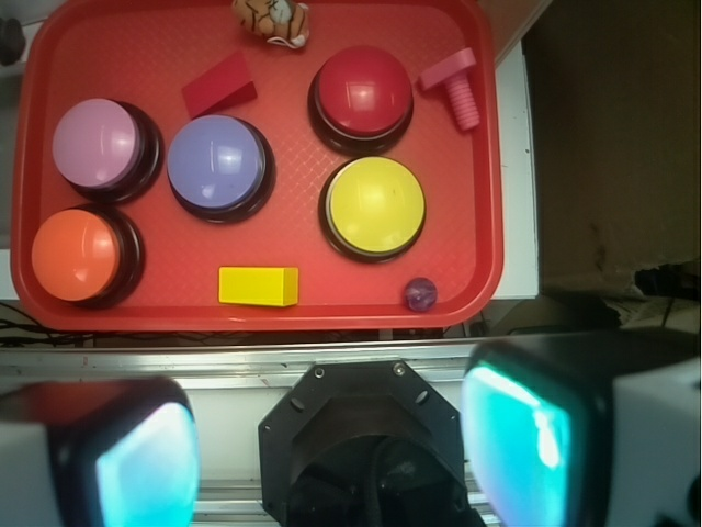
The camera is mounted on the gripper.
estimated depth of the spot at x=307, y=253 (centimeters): 29.6
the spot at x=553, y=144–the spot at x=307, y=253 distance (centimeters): 23.9
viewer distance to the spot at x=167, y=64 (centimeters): 30.0
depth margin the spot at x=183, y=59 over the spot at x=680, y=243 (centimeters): 5.7
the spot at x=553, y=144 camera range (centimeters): 31.1
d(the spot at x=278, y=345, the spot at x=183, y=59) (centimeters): 25.5
